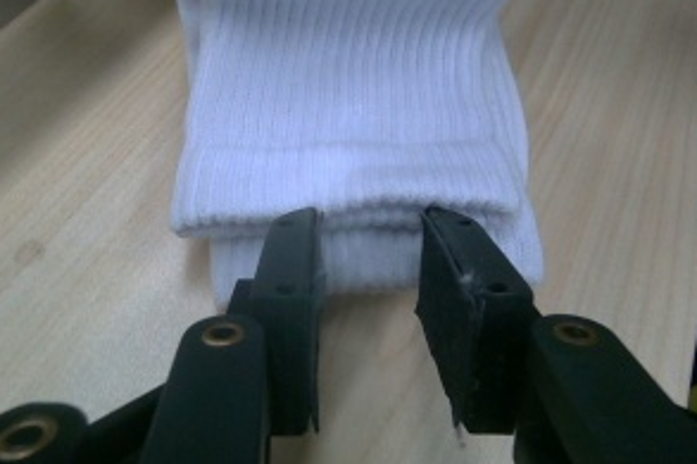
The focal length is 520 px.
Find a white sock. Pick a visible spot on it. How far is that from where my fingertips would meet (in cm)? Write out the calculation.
Where the fingertips would meet: at (365, 253), depth ~ 11.4 cm
White sock: at (358, 117), depth ~ 10.5 cm
Ahead = object depth - fingertip depth = 10.5 - 11.4 = -0.9 cm
Right of the fingertips ~ -0.2 cm
Down from the fingertips ~ -2.8 cm
Total distance = sqrt(ahead**2 + right**2 + down**2) = sqrt((-0.9)**2 + (-0.2)**2 + (-2.8)**2) = 2.9 cm
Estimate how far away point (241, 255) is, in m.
0.100
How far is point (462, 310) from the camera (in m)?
0.074
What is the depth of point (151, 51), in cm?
14.6
